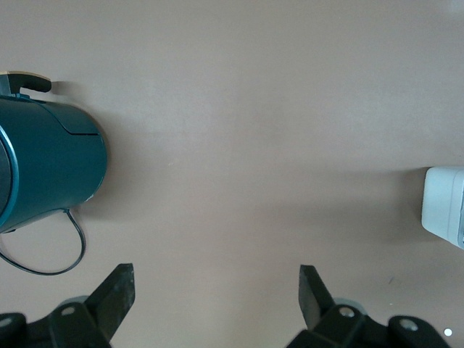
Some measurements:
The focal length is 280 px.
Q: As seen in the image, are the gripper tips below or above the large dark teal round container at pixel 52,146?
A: below
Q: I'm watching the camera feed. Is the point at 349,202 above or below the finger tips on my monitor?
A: above
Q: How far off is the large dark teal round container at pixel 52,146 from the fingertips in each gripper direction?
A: left by 11.3 inches, up by 3.4 inches, forward by 11.8 inches
